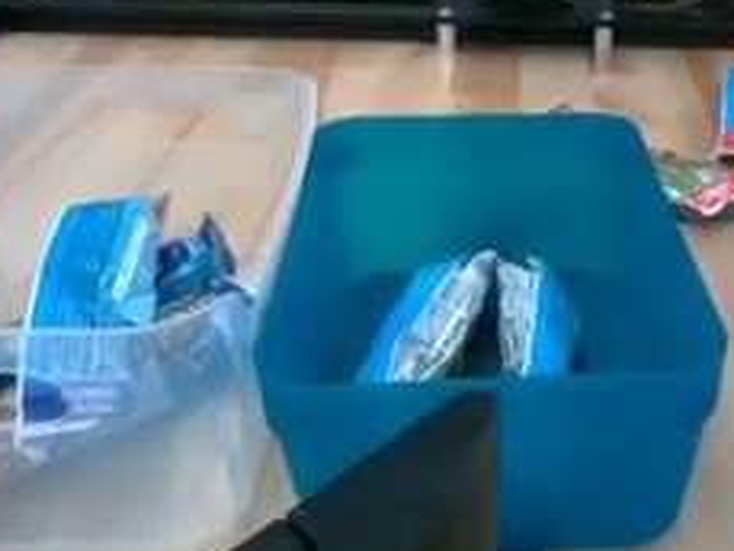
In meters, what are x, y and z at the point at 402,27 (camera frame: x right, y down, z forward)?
(0.027, -0.173, 0.732)

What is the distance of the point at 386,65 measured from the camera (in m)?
0.684

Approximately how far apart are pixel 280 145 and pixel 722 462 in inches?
12.60

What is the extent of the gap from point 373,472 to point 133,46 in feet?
2.255

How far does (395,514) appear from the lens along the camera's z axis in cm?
7.7

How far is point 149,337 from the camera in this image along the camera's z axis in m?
0.293

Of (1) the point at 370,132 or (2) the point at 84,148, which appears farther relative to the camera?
(2) the point at 84,148

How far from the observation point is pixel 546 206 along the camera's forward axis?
424 mm

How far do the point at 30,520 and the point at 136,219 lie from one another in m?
0.118

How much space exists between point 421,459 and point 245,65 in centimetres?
62.9

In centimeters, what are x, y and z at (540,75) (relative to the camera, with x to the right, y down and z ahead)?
(11.2, -12.8, 65.7)

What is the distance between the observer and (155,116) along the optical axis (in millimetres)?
615

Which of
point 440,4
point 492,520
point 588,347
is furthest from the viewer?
point 440,4

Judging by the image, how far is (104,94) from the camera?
0.650m

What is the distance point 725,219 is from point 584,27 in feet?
0.899

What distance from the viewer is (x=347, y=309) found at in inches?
16.06

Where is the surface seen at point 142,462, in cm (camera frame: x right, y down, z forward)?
(-6.0, 5.3, 31.0)

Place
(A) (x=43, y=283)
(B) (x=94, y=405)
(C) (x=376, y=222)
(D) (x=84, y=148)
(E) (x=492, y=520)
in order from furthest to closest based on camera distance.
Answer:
1. (D) (x=84, y=148)
2. (C) (x=376, y=222)
3. (A) (x=43, y=283)
4. (B) (x=94, y=405)
5. (E) (x=492, y=520)

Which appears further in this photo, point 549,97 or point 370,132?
point 549,97

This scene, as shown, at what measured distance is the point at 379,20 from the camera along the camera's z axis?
0.733m

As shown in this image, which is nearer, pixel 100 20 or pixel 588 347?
pixel 588 347

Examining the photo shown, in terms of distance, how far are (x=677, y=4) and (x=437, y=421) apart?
683 mm

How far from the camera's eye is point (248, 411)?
1.075 ft
